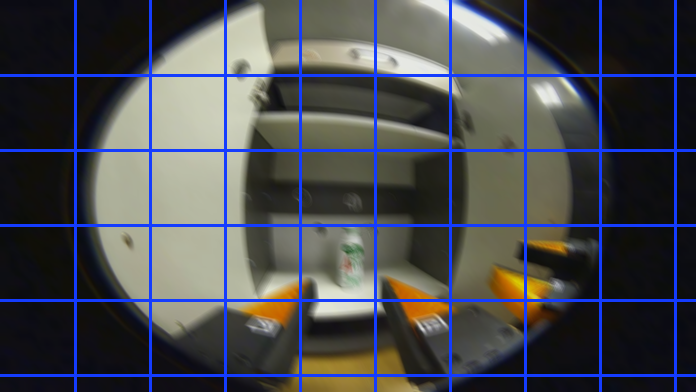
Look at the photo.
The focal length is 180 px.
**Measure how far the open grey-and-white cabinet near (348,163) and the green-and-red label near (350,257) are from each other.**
339 mm

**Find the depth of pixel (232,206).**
222 mm

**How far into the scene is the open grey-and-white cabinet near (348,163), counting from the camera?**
569 mm

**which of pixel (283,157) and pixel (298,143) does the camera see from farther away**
pixel (283,157)

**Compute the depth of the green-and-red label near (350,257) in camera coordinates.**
412 mm

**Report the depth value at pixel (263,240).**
428 mm

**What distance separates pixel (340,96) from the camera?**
441 mm

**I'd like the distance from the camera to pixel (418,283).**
427 mm

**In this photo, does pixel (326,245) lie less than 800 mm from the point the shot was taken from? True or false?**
true

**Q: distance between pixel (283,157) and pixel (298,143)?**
108 mm

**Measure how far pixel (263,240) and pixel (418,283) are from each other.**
469 mm

